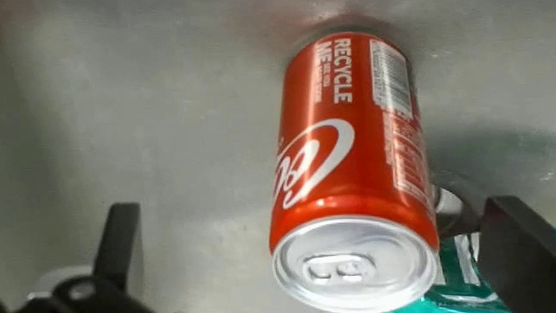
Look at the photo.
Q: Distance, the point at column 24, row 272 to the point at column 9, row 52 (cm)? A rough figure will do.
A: 10 centimeters
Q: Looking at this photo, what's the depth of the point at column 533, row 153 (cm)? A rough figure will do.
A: 32 centimeters
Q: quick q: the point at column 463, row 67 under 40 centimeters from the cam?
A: Yes
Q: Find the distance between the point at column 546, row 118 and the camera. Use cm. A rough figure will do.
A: 30 centimeters
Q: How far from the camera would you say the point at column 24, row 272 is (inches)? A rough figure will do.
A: 11 inches
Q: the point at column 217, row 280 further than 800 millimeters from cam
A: No
